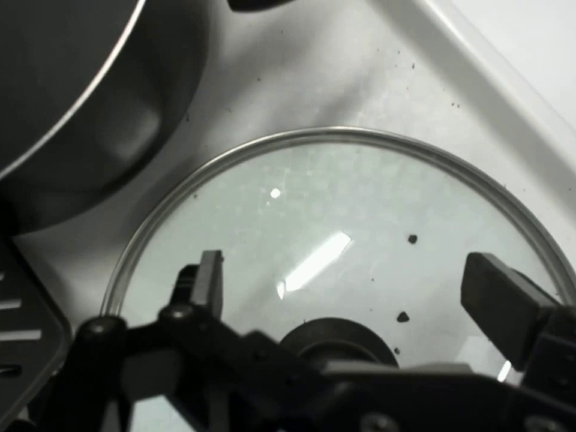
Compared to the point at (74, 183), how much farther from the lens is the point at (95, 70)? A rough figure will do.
8 cm

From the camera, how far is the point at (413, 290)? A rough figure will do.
24 cm

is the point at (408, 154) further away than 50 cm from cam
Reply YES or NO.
NO

